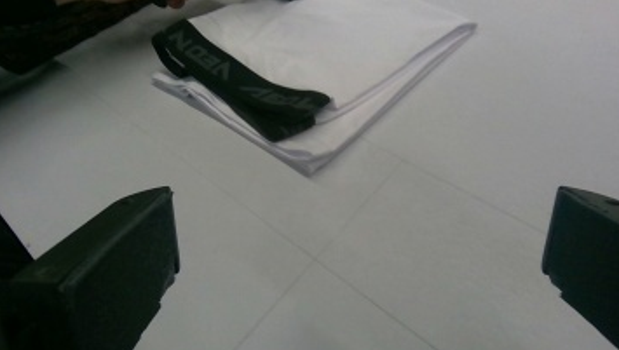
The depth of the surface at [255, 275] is 0.22 m.
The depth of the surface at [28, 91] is 0.35 m.
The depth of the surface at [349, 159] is 0.26 m.
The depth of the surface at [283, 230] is 0.23 m.
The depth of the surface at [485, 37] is 0.32 m.
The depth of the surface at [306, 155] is 0.25 m.
